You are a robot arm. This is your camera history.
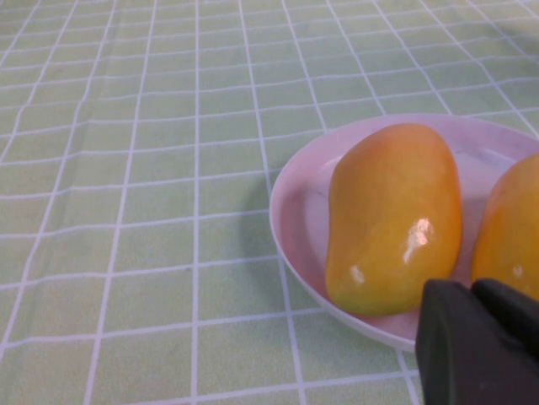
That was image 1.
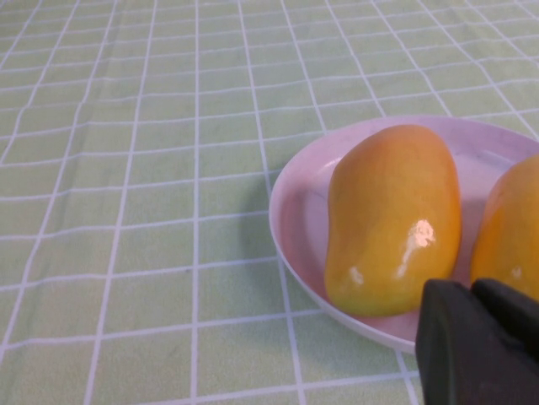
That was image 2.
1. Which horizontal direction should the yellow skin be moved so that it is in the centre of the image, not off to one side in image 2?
Left.
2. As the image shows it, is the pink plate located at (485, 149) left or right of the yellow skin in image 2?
Right.
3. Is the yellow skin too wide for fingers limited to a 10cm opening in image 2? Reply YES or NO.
NO.
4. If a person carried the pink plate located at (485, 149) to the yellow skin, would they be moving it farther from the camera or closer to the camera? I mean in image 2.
Closer.
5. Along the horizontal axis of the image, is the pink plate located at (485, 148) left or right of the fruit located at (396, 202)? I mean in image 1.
Right.
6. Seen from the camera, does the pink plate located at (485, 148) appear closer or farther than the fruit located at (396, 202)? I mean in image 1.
Farther.
